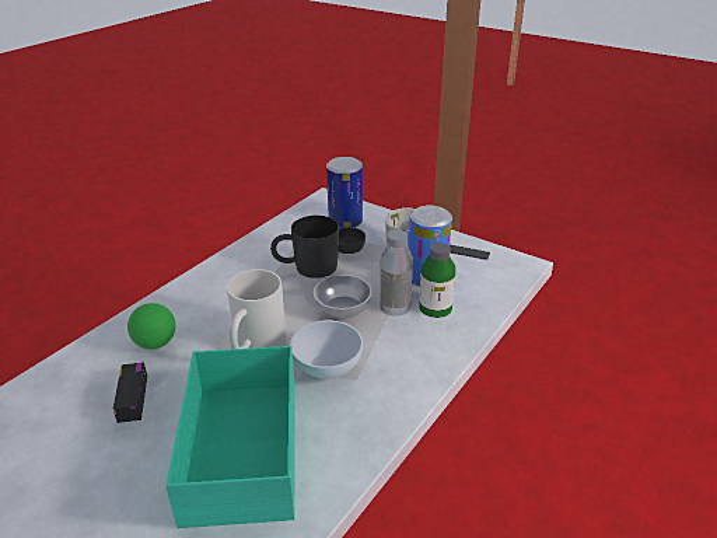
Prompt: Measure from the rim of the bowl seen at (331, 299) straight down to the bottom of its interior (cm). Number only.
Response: 3

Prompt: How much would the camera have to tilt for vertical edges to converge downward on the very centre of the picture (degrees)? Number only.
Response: 56

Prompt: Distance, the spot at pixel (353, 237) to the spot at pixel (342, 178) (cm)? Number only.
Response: 11

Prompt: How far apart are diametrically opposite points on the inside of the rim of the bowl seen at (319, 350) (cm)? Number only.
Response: 9

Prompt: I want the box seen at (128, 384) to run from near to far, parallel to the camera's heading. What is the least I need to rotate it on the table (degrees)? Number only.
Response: 9

